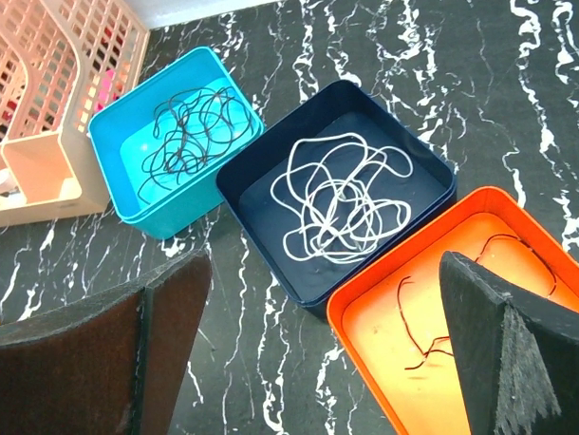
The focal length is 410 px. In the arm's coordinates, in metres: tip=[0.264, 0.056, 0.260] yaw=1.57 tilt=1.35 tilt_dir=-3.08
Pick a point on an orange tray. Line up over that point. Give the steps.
Orange tray: at (419, 397)
Spot straight below the gripper: (405, 352)
Error right in the picture ≈ 0.008 m
Error up in the picture ≈ -0.037 m
Picture right, in the arm's axes = (cos(yaw), sin(yaw)) = (cos(1.57), sin(1.57)) = (0.001, 1.000)
Picture up, in the arm's axes = (-sin(yaw), cos(yaw)) = (-1.000, 0.001)
Move = error right * picture right + error up * picture up = 0.008 * (0.001, 1.000) + (-0.037) * (-1.000, 0.001) = (0.037, 0.008) m
New position = tip + move = (0.264, 0.056) + (0.037, 0.008) = (0.301, 0.064) m
Length of the move = sqrt(0.037^2 + 0.008^2) = 0.038 m
Lined up already (within 0.02 m)? 0.038 >= 0.02, so no
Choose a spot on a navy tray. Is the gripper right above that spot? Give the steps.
Navy tray: at (341, 111)
Spot straight below the gripper: (405, 352)
Error right in the picture ≈ -0.053 m
Error up in the picture ≈ 0.270 m
Picture right, in the arm's axes = (cos(yaw), sin(yaw)) = (cos(1.57), sin(1.57)) = (0.001, 1.000)
Picture up, in the arm's axes = (-sin(yaw), cos(yaw)) = (-1.000, 0.001)
Move = error right * picture right + error up * picture up = -0.053 * (0.001, 1.000) + 0.270 * (-1.000, 0.001) = (-0.270, -0.053) m
New position = tip + move = (0.264, 0.056) + (-0.270, -0.053) = (-0.006, 0.003) m
Length of the move = sqrt((-0.270)^2 + (-0.053)^2) = 0.275 m
Lined up (within 0.02 m)? 0.275 >= 0.02, so no
